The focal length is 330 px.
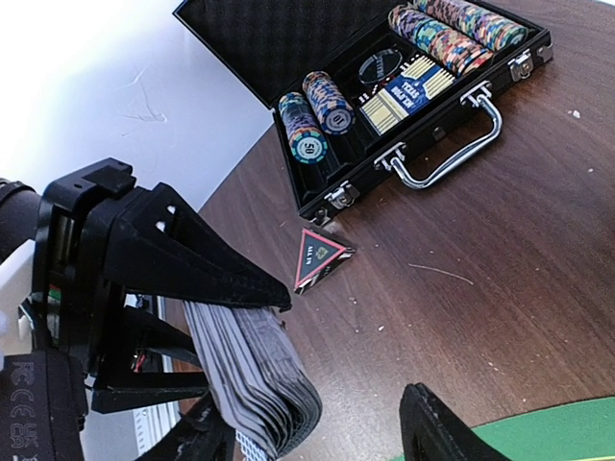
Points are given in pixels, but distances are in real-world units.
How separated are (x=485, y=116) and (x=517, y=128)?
33mm

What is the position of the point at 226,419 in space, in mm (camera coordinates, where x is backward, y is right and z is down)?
(-86, -26, 59)

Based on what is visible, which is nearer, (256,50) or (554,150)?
(554,150)

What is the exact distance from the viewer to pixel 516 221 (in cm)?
20.2

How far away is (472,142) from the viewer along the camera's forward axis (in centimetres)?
24.0

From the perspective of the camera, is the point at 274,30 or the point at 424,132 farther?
the point at 274,30

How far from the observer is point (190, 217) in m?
0.143

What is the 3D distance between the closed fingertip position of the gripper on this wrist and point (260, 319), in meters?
0.044

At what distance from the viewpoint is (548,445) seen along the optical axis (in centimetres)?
12.6

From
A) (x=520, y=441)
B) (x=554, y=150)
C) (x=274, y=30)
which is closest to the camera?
(x=520, y=441)

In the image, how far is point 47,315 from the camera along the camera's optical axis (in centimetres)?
9.1

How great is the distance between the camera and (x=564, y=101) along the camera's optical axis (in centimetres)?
20.3

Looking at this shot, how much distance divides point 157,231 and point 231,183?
40.7cm

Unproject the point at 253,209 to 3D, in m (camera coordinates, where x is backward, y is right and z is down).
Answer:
(-0.424, -0.077, -0.024)

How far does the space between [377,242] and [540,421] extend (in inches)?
7.51

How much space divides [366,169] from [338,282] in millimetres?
103

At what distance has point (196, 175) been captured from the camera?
1.840ft

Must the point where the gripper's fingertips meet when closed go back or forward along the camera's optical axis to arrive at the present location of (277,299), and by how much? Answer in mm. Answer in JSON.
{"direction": "forward", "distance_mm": 44}

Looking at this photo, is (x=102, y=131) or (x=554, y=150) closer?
(x=554, y=150)

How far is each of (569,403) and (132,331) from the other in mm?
247

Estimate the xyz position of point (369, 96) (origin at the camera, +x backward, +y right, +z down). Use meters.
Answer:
(-0.333, 0.063, -0.143)

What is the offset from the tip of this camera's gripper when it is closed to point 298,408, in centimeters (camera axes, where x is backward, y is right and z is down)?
(-0.7, -0.6, 0.6)

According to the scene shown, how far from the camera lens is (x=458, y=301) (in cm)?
20.9

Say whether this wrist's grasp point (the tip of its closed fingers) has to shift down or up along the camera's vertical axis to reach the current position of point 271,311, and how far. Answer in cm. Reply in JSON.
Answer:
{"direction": "up", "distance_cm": 2.0}

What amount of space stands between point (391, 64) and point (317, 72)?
9.8 cm

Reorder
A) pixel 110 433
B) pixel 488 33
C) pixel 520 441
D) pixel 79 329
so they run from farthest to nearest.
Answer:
pixel 110 433
pixel 488 33
pixel 520 441
pixel 79 329

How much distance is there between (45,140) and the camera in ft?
1.387
